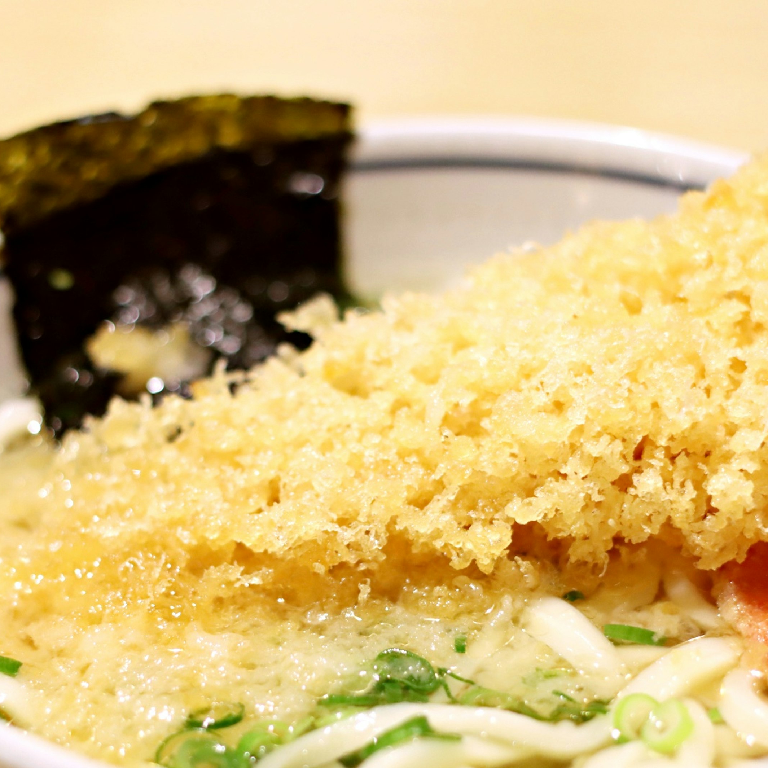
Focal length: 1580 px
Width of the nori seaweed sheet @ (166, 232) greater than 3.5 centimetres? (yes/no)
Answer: yes
